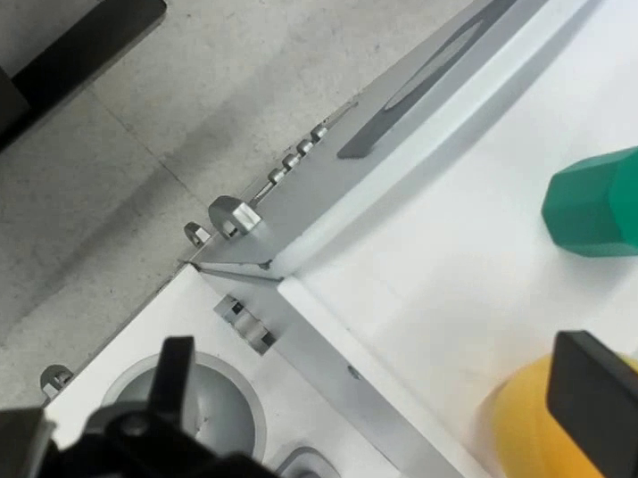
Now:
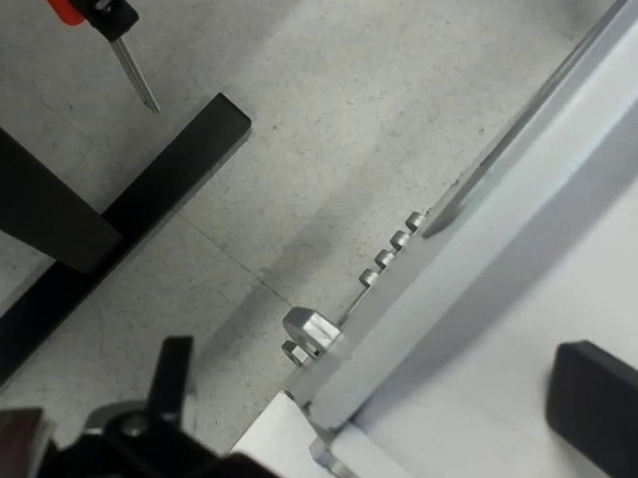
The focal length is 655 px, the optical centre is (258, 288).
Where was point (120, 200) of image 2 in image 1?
[29, 68]
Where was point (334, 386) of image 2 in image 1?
[285, 251]
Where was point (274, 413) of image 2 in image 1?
[179, 284]
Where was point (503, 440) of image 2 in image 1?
[376, 292]
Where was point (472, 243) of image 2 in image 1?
[377, 175]
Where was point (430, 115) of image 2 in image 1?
[335, 25]
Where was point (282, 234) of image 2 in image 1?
[187, 122]
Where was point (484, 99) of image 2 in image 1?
[384, 17]
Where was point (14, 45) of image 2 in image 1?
out of view
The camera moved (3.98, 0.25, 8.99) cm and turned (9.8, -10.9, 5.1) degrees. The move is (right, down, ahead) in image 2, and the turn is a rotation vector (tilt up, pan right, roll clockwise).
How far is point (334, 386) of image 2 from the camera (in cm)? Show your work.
Match in image 1: (285, 251)
Lens distortion: small
Without the rotation = (285, 251) rotated by (-9.8, 10.9, -5.1) degrees = (414, 356)
Shift in x = 414 - 334 = 80 px
Pixels from centre = 414 - 258 = 156 px
Depth = (focal length * move right - pixels from centre * move ahead) / shift = (655 * 3.98 - 156 * 8.99) / 80 = (2606.9 - 1402.44) / 80 = 1204.46 / 80 = 15.1 cm
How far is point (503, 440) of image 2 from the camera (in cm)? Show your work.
Match in image 1: (376, 292)
Lens distortion: small
Without the rotation = (376, 292) rotated by (-9.8, 10.9, -5.1) degrees = (519, 392)
Shift in y = 392 - 440 = -48 px
Pixels from centre = 392 - 288 = 104 px
Depth = (focal length * move down - pixels from centre * move ahead) / shift = (655 * 0.25 - 104 * 8.99) / (-48) = (163.75 - 934.96) / (-48) = -771.21 / (-48) = 16.1 cm
